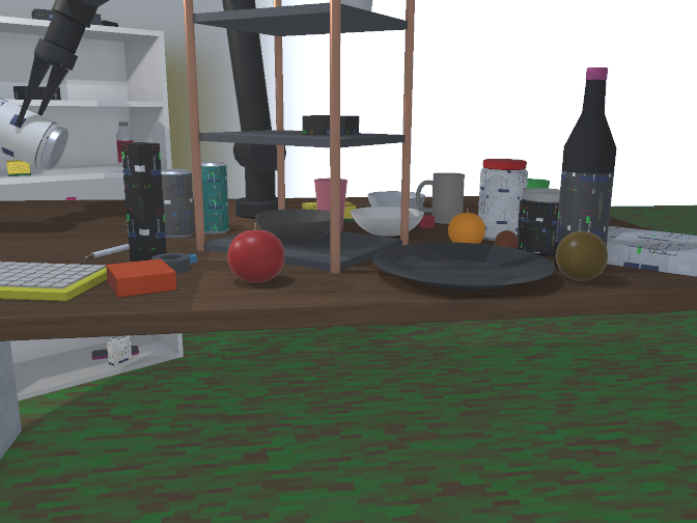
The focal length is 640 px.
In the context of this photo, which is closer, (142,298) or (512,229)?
(142,298)

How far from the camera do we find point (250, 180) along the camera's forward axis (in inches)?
55.07

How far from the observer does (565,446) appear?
66.10 inches

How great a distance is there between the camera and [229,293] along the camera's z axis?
84.4 centimetres

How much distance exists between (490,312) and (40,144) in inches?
32.91

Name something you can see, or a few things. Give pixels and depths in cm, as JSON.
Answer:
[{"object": "box", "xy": [140, 277], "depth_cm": 83.1}, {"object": "book", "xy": [676, 253], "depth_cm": 94.4}]

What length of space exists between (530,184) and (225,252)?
0.627 m

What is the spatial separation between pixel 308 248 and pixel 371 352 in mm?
1339

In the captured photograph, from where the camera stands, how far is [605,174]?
0.920 m

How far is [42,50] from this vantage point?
1.131 m

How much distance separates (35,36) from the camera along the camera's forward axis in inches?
80.93

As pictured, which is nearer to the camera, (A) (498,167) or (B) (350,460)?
(A) (498,167)

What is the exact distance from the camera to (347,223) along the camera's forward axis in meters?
1.347

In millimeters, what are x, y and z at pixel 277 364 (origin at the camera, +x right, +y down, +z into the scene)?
(-246, 359, 2223)

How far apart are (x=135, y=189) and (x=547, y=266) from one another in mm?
618

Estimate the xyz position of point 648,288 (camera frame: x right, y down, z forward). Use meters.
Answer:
(0.418, 0.038, 0.869)

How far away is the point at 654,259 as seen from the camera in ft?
3.165

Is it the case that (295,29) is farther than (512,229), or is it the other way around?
(512,229)
